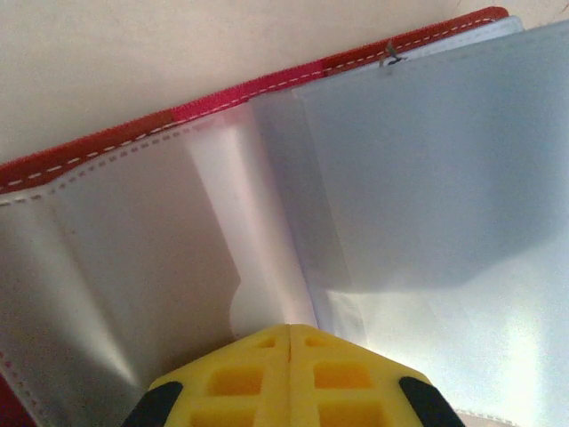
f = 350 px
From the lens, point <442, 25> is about 103 mm away.
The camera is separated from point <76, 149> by 69 mm.
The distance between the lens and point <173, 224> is 83 mm.
